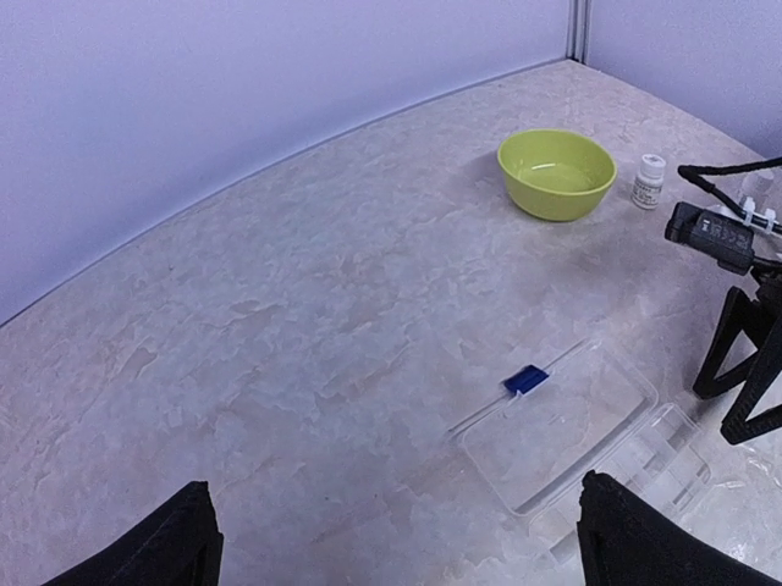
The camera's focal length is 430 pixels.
Q: With pixel columns counted from the left edge, is the centre column minus the lid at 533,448's column negative or positive?
A: Negative
Q: If someone said the camera shows the lid on the gripper's left, would you disagree or agree?
A: Disagree
Q: If the picture were flipped upside down, would the lid be above the small white bottle at 650,176?
A: Yes
